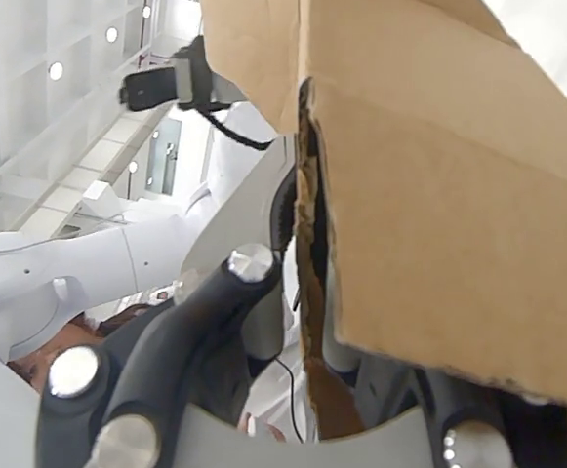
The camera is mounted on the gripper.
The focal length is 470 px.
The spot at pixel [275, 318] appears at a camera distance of 0.089 m.
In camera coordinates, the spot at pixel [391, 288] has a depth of 0.069 m.
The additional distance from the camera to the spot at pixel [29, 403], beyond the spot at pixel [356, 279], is 0.395 m.
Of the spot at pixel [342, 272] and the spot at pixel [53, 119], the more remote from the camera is the spot at pixel [53, 119].
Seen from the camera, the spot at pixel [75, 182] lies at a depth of 5.827 m.
